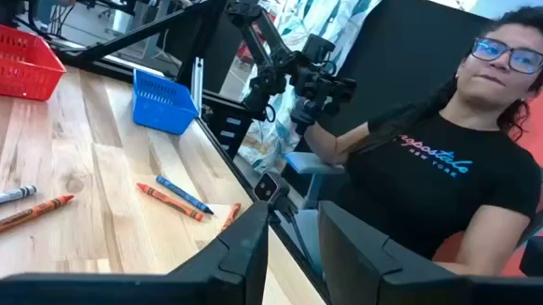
Q1. To slide the blue crayon at column 161, row 180 away from the orange crayon at column 6, row 223, which way do I push it, right or left, from the camera's view?
A1. right

Q2. Does the orange crayon at column 6, row 223 fall short of being as close to the camera as the blue crayon at column 161, row 180?
A2. no

Q3. To close the gap between the blue crayon at column 161, row 180 and the orange crayon at column 6, row 223 by moving only the orange crayon at column 6, row 223, which way should the arm slide it in the image, right or left?
A3. right

Q4. Would the blue crayon at column 161, row 180 take up more of the picture if it were relocated to the orange crayon at column 6, row 223's position?
A4. yes

